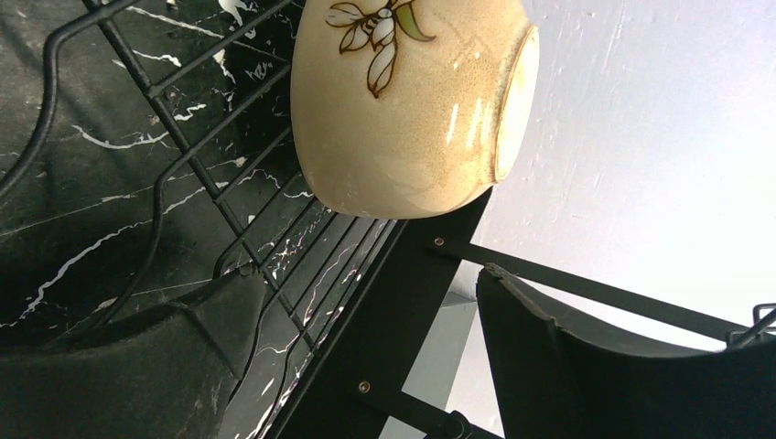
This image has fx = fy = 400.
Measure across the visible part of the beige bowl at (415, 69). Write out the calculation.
Actual span ≈ 8.7 cm
Edge pixels: (291, 109), (530, 109)
Span in the image = 530 - 291 = 239 px
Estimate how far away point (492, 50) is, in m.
0.12
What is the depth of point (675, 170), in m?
0.37
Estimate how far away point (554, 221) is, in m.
0.44
